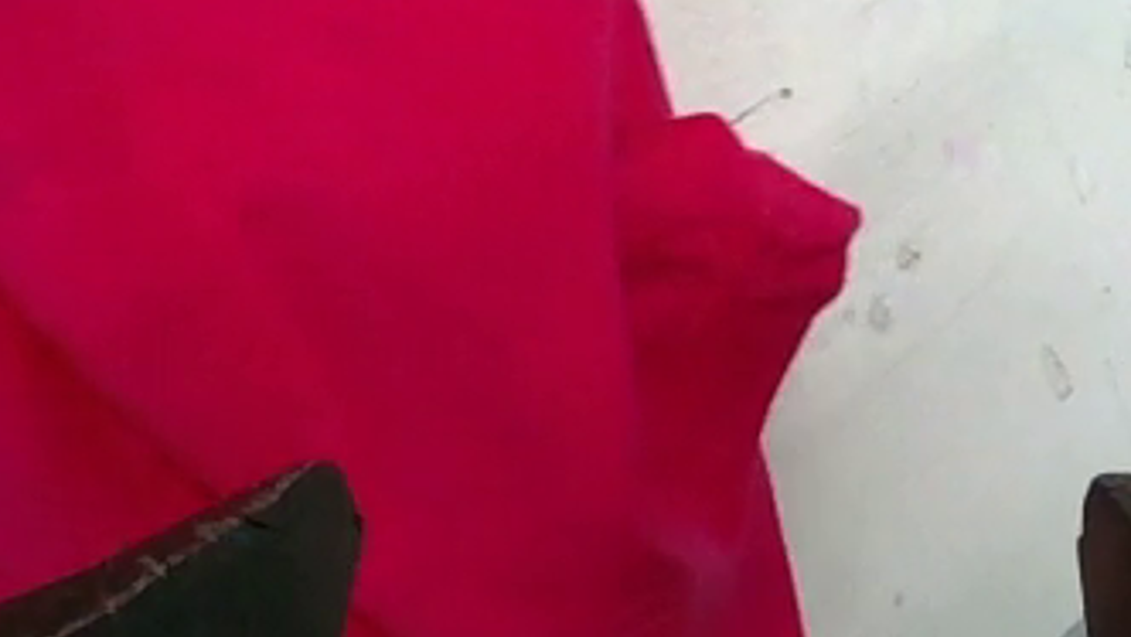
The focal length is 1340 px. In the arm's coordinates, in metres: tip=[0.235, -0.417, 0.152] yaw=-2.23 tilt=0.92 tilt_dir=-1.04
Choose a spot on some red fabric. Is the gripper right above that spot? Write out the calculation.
Red fabric: at (182, 117)
Spot straight below the gripper: (558, 442)
Offset right in the picture: about -0.050 m
Offset up in the picture: about 0.048 m
Picture right, in the arm's axes = (cos(yaw), sin(yaw)) = (cos(-2.23), sin(-2.23)) = (-0.612, -0.790)
Picture up, in the arm's axes = (-sin(yaw), cos(yaw)) = (0.790, -0.612)
Move = offset right * picture right + offset up * picture up = -0.050 * (-0.612, -0.790) + 0.048 * (0.790, -0.612) = (0.069, 0.010) m
New position = tip + move = (0.235, -0.417) + (0.069, 0.010) = (0.304, -0.407) m
Length of the move = sqrt(0.069^2 + 0.010^2) = 0.070 m
Lined up (within 0.02 m)? 0.070 >= 0.02, so no
